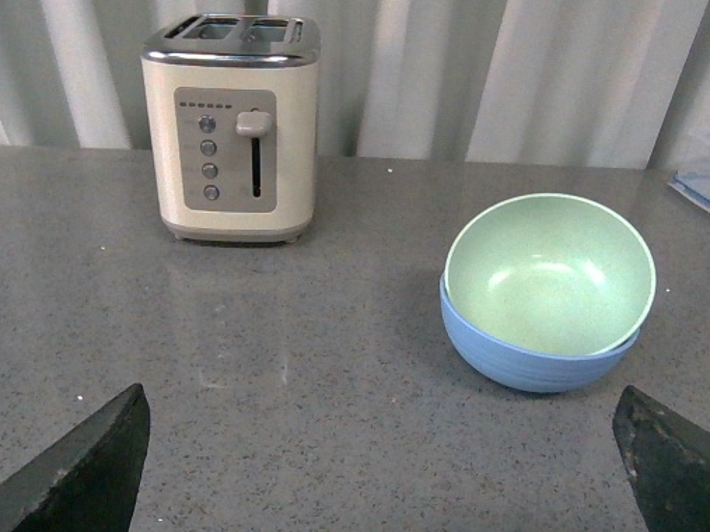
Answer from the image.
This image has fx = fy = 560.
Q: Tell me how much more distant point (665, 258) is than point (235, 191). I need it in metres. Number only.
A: 0.087
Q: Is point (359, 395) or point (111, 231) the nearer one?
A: point (359, 395)
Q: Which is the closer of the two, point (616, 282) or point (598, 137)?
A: point (616, 282)
